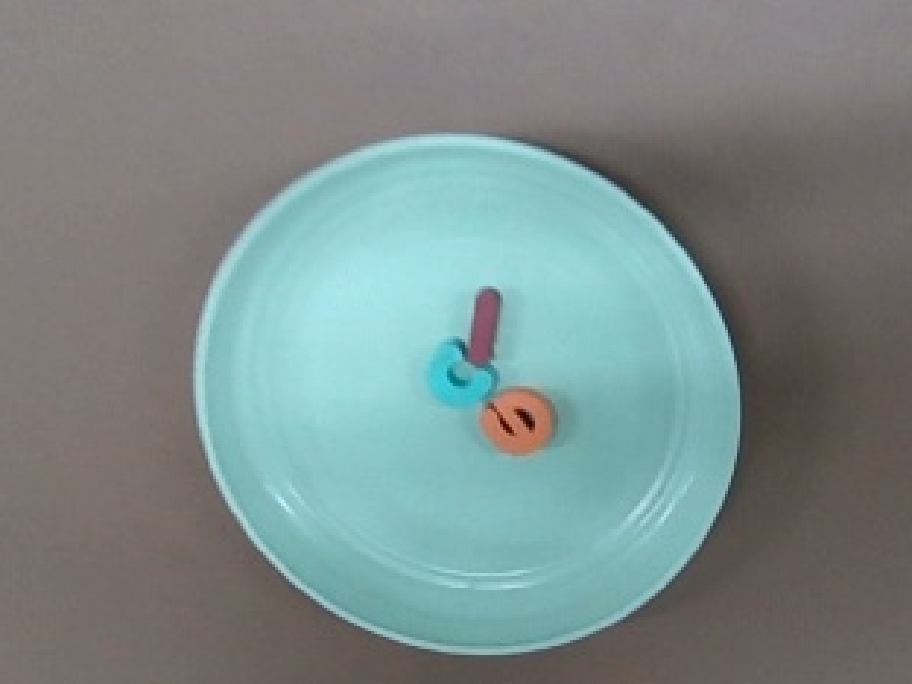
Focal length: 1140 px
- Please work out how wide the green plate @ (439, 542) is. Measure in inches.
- Something like 7.6 inches.
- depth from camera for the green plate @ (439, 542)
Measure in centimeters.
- It's roughly 43.8 centimeters from the lens.
